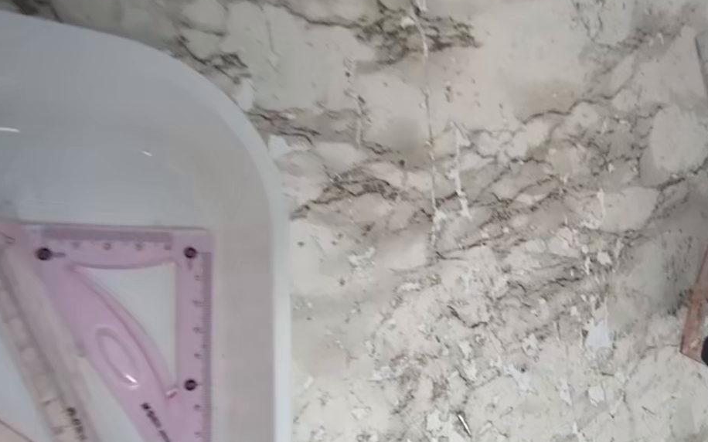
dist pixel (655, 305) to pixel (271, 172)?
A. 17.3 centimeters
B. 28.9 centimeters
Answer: B
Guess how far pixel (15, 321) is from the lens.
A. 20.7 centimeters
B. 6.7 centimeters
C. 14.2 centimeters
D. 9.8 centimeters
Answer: A
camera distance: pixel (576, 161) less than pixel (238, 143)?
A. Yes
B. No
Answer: B
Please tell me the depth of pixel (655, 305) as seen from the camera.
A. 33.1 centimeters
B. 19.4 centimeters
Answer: A
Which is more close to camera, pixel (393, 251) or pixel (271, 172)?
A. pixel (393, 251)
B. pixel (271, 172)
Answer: B
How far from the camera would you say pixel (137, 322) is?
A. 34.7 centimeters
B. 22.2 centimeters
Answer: B
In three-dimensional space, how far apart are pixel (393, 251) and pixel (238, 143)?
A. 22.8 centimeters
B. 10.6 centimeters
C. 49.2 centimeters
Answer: B
